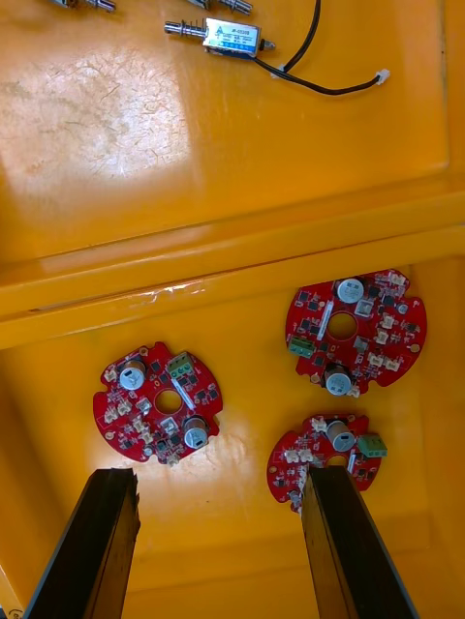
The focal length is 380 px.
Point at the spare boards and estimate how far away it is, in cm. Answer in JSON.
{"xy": [341, 329], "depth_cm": 26.1}
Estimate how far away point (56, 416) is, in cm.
29.1
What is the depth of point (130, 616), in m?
0.318
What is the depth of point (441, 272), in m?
0.223
